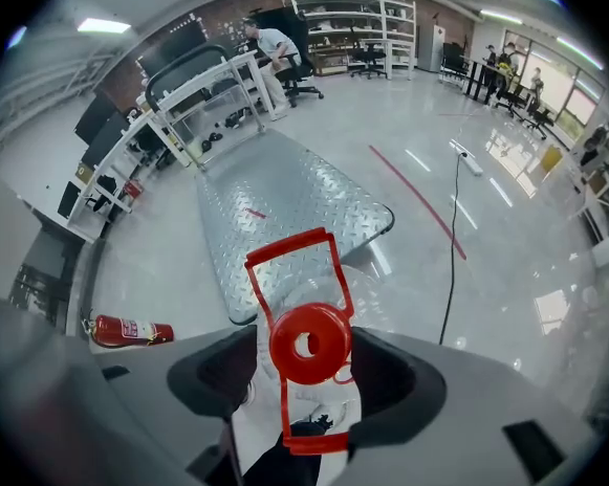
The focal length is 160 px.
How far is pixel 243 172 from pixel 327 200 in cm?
49.8

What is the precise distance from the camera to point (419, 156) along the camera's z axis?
32.90 inches

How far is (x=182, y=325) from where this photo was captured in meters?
0.644

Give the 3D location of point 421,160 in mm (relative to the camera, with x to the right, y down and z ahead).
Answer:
(740, -530, 815)

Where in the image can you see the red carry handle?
(289, 255)

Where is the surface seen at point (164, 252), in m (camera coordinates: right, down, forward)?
(-1.001, 0.059, 0.909)

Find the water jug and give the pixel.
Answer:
(304, 295)

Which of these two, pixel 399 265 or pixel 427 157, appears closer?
pixel 399 265

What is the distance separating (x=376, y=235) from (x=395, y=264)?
216mm

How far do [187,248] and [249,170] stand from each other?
0.626m

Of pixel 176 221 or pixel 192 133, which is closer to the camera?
pixel 192 133

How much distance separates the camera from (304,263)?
18.55 inches

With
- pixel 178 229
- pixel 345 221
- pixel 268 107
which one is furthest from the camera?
pixel 268 107

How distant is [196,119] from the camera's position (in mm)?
665

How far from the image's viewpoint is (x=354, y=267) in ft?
2.018

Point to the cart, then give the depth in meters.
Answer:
(285, 189), 0.632 meters

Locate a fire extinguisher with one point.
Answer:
[127, 329]

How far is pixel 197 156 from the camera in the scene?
1482 millimetres

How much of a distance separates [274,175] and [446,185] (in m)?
0.936

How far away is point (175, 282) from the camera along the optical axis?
2.537 ft

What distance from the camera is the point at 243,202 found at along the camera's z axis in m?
0.650
